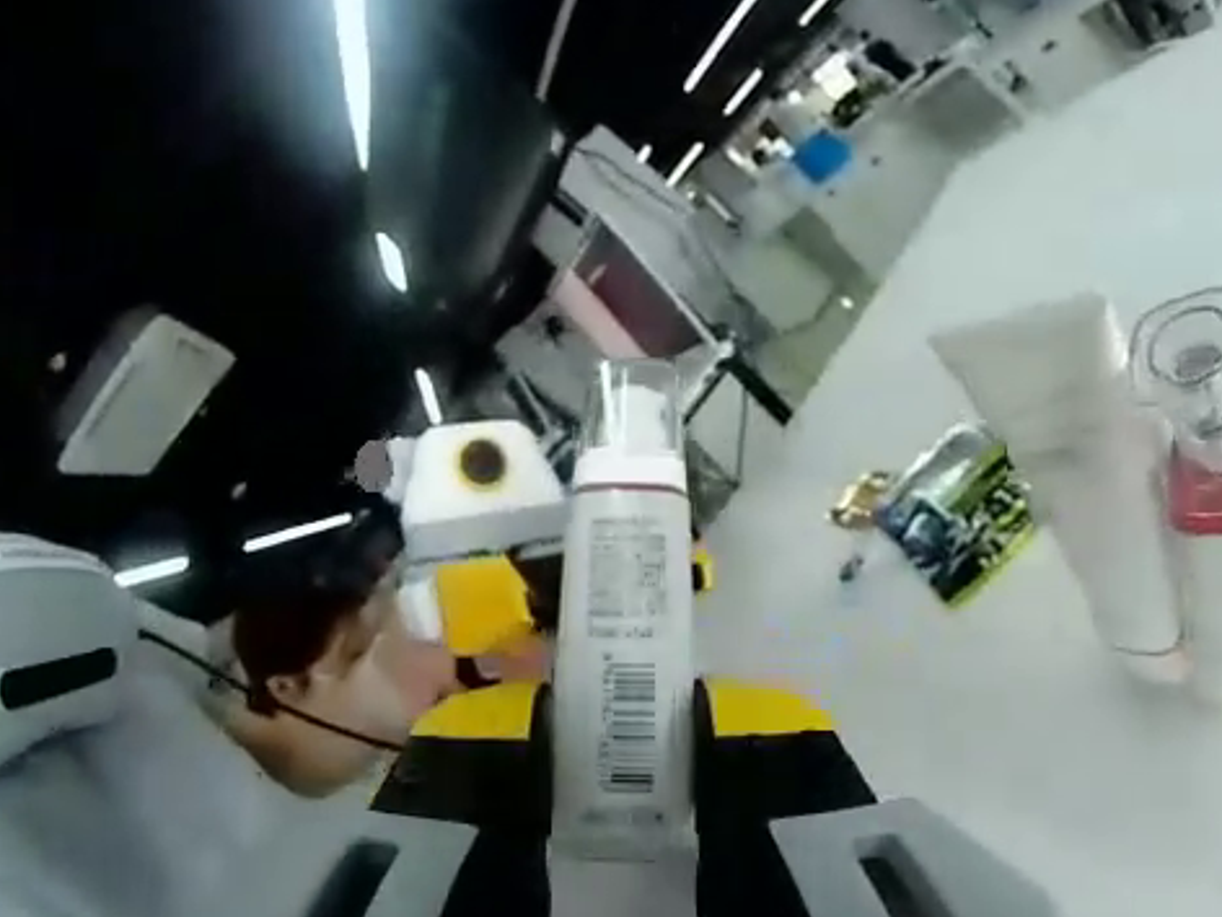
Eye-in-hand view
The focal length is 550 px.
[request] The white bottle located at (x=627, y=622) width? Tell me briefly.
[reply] Best guess: 2.7cm.
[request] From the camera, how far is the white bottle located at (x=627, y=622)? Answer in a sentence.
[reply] It's roughly 10.6cm from the lens.
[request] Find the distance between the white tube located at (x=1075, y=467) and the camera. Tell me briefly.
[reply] About 11.8cm from the camera.
